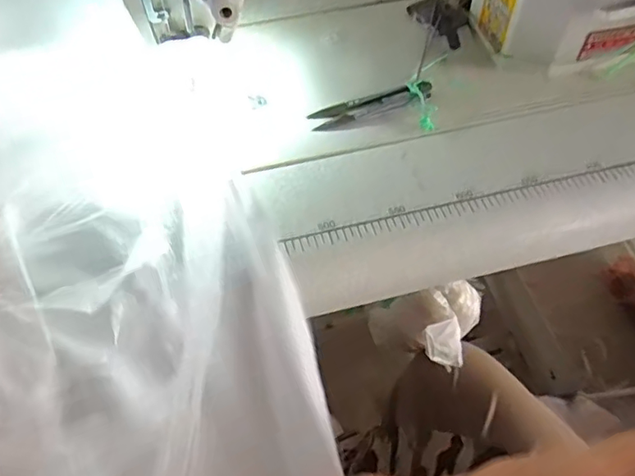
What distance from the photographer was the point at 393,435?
1.932 ft

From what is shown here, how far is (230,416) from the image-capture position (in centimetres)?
32.5

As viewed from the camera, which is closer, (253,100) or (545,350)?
(253,100)

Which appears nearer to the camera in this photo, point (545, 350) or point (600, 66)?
point (600, 66)

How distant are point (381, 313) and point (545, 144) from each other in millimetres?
260

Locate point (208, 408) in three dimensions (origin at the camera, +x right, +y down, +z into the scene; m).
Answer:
(-0.064, 0.100, 0.324)

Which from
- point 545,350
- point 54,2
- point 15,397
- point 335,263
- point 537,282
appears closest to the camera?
point 15,397

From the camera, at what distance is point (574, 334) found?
41.29 inches

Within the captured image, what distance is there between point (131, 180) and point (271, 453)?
0.210 m

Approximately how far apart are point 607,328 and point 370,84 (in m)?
0.810

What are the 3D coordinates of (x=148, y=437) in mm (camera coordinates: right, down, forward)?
(-94, 112, 308)

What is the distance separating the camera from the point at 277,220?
0.373 meters

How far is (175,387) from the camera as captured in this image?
1.058 feet

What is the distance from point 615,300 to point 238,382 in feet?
3.039

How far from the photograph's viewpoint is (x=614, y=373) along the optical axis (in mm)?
1008

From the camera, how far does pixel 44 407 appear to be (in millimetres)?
313

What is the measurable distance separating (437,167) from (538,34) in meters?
0.139

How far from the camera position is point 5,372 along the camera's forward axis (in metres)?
0.307

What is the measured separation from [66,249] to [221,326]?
0.378 feet

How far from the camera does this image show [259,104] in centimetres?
44.9

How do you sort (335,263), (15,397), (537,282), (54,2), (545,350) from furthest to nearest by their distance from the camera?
(537,282)
(545,350)
(54,2)
(335,263)
(15,397)

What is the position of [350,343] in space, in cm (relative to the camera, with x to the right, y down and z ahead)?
(5.8, 18.3, 95.3)

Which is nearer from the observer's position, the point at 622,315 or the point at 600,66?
the point at 600,66
